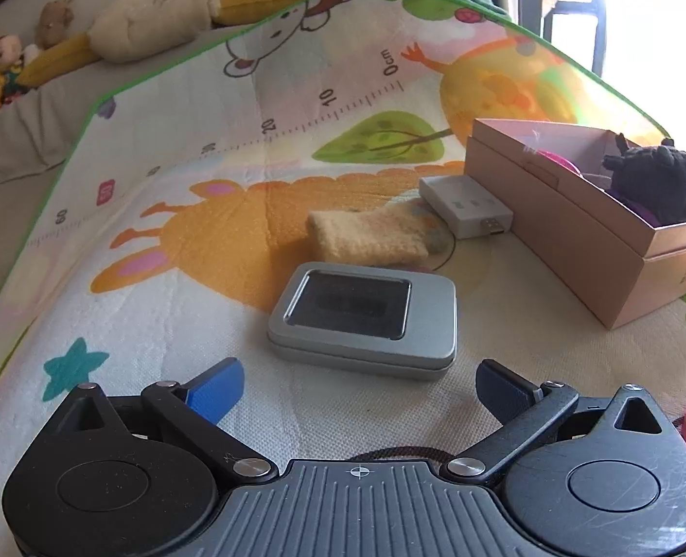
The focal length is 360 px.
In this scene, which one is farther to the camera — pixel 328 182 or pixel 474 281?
pixel 328 182

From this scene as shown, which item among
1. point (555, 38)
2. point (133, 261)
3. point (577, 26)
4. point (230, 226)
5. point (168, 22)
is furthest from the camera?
point (555, 38)

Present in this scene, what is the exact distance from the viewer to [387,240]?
0.228 meters

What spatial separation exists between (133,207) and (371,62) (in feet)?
1.264

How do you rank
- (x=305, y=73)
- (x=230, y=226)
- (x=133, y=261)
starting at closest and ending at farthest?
(x=133, y=261) → (x=230, y=226) → (x=305, y=73)

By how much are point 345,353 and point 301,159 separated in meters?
0.316

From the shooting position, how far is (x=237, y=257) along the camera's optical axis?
9.47 inches

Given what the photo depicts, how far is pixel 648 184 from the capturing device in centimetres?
20.4

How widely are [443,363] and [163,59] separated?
1091 mm

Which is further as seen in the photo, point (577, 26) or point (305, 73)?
point (577, 26)

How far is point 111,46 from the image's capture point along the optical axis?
718 millimetres

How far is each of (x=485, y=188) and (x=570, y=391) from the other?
234mm

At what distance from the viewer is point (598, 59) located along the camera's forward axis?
1.882m

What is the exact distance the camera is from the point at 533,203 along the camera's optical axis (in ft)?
0.745

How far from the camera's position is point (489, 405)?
0.399ft

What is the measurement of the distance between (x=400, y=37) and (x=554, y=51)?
0.237m

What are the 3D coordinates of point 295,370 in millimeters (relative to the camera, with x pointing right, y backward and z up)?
(-23, -170, -44)

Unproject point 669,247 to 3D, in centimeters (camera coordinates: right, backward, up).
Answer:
(18.5, -14.4, 1.7)

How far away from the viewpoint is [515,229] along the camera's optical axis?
255 mm

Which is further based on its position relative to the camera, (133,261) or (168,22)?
(168,22)

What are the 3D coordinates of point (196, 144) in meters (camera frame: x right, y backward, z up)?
(-0.246, -0.544, 0.222)

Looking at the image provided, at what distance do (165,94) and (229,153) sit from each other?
0.264m

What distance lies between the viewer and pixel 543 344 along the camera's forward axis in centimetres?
17.3
